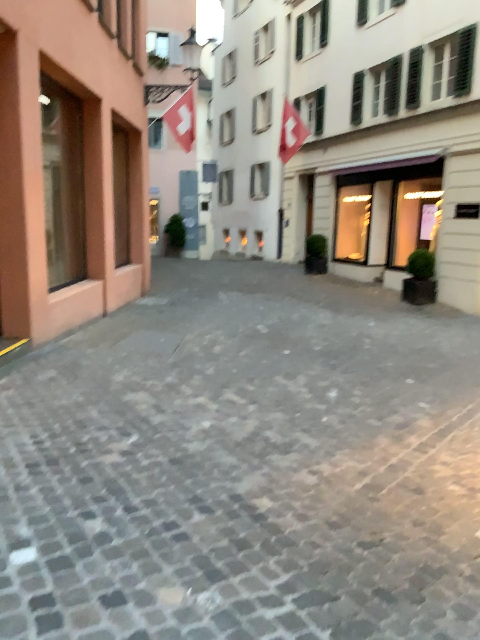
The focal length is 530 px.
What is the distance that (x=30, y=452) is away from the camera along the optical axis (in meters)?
3.02

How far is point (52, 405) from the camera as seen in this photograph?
3.87 m

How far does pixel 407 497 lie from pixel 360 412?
1.63m

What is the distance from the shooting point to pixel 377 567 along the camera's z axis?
2230 millimetres

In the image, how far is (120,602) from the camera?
182 centimetres

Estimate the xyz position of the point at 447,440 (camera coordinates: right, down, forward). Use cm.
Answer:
(160, 98, 410)

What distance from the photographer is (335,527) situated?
2.56 m

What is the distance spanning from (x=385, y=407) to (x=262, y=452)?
1851 mm

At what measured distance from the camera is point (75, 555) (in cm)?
208

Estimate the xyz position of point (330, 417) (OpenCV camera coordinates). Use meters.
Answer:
(0.75, 0.86, 4.41)

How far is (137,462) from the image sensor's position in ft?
9.89

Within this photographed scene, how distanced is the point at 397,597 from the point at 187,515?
0.97 m

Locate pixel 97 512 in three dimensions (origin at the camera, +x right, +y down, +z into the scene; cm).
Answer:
(-64, 91, 242)

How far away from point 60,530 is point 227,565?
726 millimetres

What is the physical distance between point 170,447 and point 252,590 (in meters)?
1.42

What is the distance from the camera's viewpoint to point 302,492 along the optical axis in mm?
2916

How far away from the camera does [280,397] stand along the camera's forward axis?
483 cm
